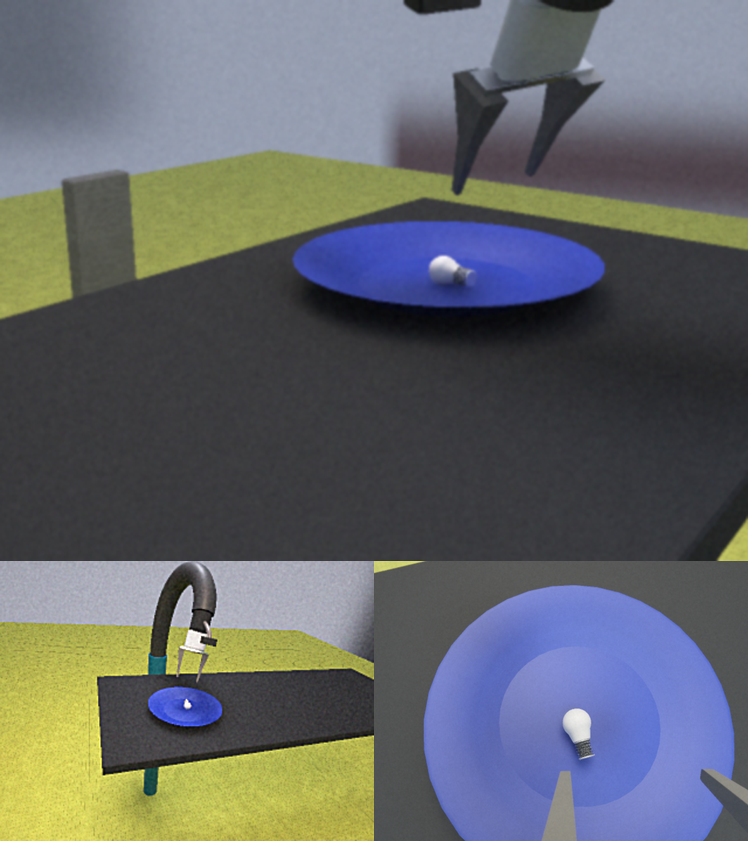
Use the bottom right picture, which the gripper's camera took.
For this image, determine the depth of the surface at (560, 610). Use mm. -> 235 mm.
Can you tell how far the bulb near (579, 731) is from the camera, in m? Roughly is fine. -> 0.20 m.
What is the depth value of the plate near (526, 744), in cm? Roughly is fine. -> 21 cm.
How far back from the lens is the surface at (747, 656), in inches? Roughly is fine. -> 10 in.
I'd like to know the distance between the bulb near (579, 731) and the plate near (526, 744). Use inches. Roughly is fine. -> 2 in.
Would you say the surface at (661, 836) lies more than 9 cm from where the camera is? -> Yes.
